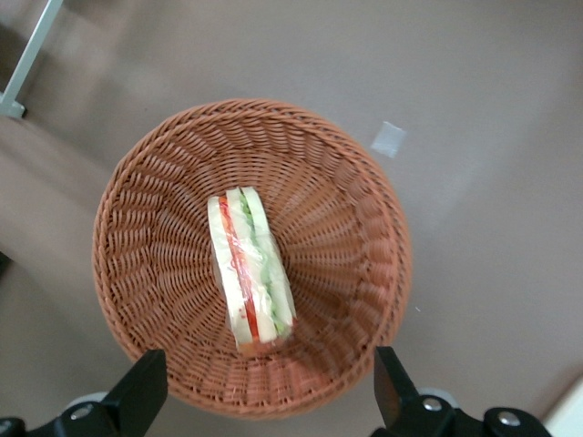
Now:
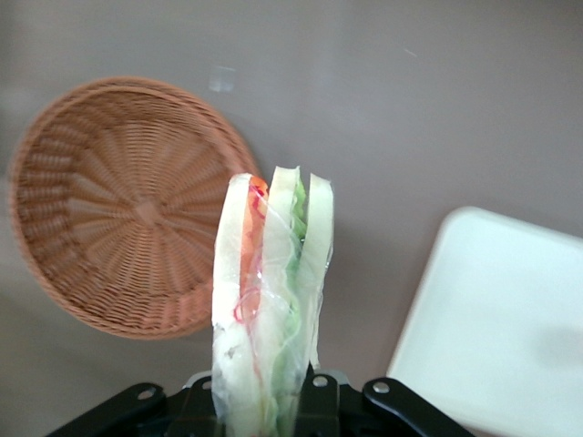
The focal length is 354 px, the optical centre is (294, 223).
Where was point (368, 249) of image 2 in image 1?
[481, 376]
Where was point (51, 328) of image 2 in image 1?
[83, 344]
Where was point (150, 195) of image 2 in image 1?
hidden
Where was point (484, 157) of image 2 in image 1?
out of view
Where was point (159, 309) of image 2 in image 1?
[224, 372]
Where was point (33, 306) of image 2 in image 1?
[71, 312]
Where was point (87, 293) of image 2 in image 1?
[148, 328]
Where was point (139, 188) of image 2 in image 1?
hidden
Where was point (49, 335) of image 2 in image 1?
[78, 351]
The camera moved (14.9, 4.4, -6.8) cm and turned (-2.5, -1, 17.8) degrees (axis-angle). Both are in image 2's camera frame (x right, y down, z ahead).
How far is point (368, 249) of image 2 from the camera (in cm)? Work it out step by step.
In image 1: (481, 376)
Lens distortion: small
With the camera's turn undone = (481, 376) rotated by (2.5, 1, -17.8) degrees = (522, 295)
Parallax in x = 522 - 368 = 154 px
Pixels from centre = 522 - 294 = 228 px
Depth = (focal length * move right - pixels from centre * move ahead) / parallax = (354 * 14.9 - 228 * (-6.8)) / 154 = (5274.6 - (-1550.4)) / 154 = 6825 / 154 = 44.3 cm
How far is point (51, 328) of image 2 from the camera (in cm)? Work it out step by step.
In image 1: (83, 344)
Lens distortion: small
With the camera's turn undone = (83, 344) rotated by (2.5, 1, -17.8) degrees = (138, 382)
Parallax in x = 138 - 51 = 87 px
Pixels from centre = 138 - 294 = -156 px
Depth = (focal length * move right - pixels from centre * move ahead) / parallax = (354 * 14.9 - (-156) * (-6.8)) / 87 = (5274.6 - 1060.8) / 87 = 4213.8 / 87 = 48.4 cm
